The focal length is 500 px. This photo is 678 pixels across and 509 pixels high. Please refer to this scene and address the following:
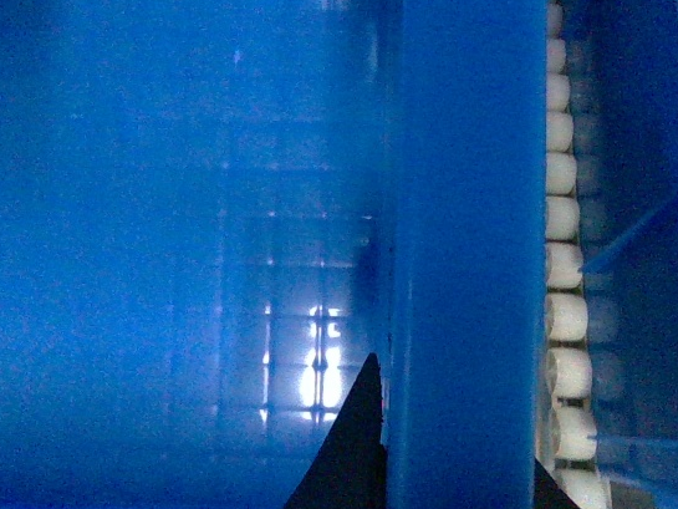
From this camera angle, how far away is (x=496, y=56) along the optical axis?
0.062 meters

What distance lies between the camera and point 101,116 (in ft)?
0.775

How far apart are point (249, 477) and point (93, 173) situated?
0.153 m

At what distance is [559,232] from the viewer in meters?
0.302

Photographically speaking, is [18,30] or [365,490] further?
[18,30]

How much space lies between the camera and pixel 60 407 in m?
0.225

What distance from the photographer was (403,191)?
0.063m

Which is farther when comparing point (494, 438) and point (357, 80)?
point (357, 80)

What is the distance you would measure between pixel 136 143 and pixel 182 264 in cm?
6.0

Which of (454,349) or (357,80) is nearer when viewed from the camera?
(454,349)

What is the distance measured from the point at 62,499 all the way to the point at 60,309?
0.083 meters

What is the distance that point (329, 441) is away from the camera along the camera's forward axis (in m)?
0.071

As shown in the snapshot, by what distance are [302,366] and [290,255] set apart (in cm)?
5.0

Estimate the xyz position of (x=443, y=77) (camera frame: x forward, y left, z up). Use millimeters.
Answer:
(63, -13, 23)

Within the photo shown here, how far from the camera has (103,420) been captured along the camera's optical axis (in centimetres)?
22.2

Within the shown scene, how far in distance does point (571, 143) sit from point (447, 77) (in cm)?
28.9

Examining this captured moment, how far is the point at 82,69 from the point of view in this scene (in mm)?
241

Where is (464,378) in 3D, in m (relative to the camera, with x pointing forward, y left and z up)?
(0.062, -0.016, -0.016)

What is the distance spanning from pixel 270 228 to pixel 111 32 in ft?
0.406

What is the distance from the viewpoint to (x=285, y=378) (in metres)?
0.221

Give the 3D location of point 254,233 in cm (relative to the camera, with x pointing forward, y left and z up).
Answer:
(22.9, 3.8, 1.0)
